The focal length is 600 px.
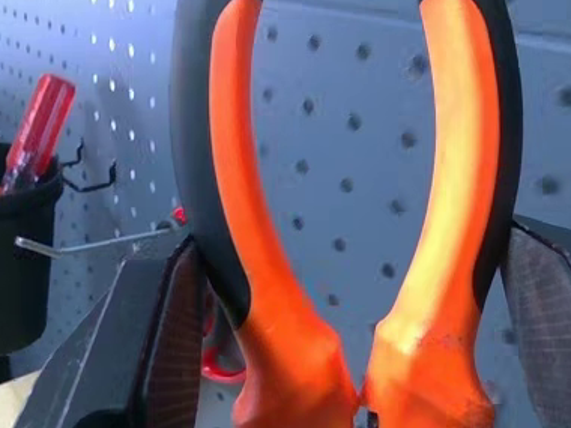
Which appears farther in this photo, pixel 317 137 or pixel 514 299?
pixel 317 137

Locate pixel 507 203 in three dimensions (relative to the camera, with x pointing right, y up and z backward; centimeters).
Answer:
(3.4, 0.2, -9.0)

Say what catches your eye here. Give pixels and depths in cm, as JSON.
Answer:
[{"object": "pliers", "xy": [257, 203], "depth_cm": 8.8}]

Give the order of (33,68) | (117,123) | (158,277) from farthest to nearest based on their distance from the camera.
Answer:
(33,68)
(117,123)
(158,277)

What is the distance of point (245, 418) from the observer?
0.090 metres

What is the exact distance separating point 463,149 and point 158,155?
257 millimetres

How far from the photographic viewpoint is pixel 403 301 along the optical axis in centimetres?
9.1

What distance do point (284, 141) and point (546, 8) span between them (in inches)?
4.42

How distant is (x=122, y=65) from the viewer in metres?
0.335

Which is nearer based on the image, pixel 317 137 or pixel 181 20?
pixel 181 20

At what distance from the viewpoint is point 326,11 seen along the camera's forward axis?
203 millimetres

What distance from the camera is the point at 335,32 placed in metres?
0.202

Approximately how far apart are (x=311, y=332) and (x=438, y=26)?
0.169 ft

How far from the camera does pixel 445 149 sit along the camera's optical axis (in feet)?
0.299

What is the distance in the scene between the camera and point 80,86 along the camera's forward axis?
0.386 m

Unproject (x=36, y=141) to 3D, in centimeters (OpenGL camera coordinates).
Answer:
(-15.2, 4.4, -36.2)

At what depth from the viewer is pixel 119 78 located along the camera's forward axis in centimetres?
34.2

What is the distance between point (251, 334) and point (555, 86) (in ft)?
0.359
